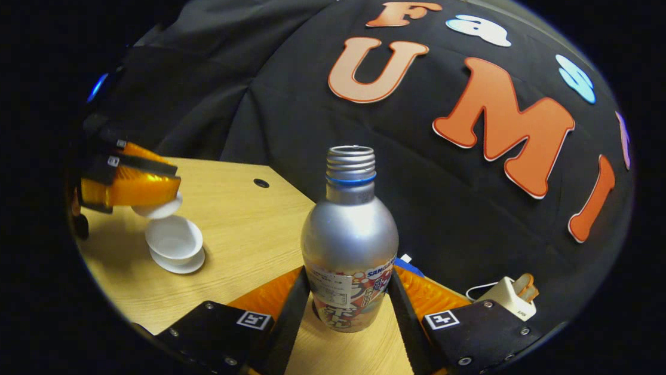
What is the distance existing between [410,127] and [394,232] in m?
0.423

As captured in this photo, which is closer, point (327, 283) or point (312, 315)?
point (327, 283)

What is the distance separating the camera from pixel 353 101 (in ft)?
1.696

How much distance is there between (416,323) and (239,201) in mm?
466

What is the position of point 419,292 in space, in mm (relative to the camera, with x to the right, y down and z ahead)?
(51, 72, 90)

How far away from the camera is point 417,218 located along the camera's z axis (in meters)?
0.447

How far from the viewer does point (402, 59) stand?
42.3cm

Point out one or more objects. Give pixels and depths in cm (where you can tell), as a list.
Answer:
- table (249, 235): 34.2 cm
- water bottle (349, 248)
- open white teacup (173, 239)
- lid (157, 209)
- white charger (509, 295)

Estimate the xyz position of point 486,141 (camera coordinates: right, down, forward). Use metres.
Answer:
(0.346, -0.121, 0.320)

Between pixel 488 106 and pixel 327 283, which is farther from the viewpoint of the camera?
pixel 488 106

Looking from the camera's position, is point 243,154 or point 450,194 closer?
point 450,194

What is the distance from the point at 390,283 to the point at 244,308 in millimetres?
97

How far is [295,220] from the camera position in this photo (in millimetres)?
479

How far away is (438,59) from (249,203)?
687 mm

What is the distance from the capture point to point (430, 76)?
0.385 m

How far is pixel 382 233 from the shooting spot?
89 mm

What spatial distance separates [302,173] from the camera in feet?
2.140

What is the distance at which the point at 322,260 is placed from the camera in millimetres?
88
